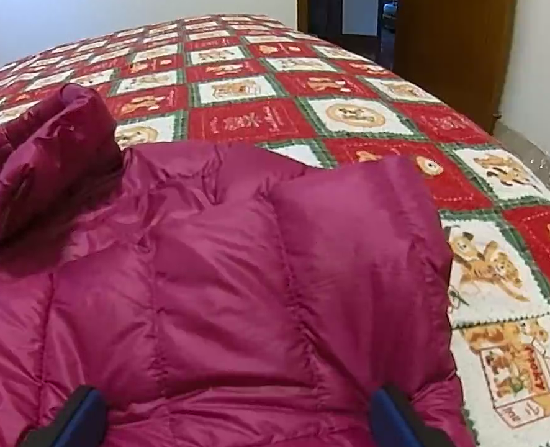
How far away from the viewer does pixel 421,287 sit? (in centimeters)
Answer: 10.6 cm
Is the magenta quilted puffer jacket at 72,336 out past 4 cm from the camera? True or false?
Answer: true
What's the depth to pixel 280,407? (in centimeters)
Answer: 9.6 cm
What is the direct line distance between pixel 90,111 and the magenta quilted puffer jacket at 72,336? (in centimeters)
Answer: 11.7 cm
